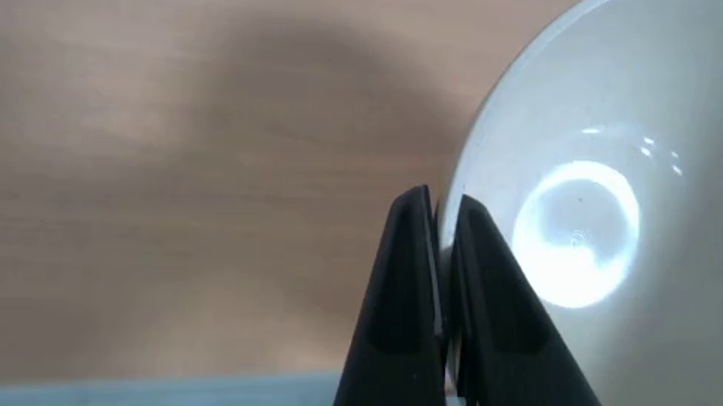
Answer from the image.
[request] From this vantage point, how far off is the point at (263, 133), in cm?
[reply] It's roughly 20.9 cm from the lens.
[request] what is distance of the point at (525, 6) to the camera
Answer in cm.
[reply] Roughly 30.0 cm.
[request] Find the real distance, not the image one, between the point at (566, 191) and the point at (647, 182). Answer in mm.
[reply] About 30 mm apart.
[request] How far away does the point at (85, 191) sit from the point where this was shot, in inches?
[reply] The camera is 7.1 in from the point at (85, 191).
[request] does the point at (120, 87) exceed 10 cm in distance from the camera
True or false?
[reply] True
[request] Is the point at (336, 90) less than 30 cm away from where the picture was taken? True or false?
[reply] True
